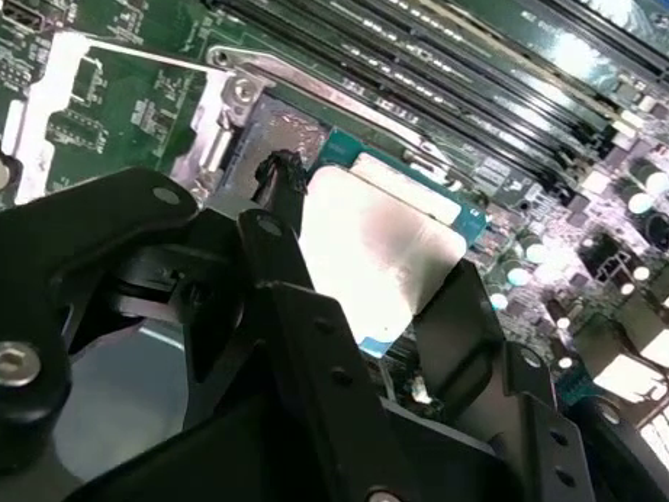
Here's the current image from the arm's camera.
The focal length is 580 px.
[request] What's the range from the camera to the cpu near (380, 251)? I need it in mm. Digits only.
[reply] 150
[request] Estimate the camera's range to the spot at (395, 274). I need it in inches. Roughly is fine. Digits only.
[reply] 6
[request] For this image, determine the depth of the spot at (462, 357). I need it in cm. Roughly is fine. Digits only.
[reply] 13
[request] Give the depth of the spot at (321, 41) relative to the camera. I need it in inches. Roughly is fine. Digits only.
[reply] 8
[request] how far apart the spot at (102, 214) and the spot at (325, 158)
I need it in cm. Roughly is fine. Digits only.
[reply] 6
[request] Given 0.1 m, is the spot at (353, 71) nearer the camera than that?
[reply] No.
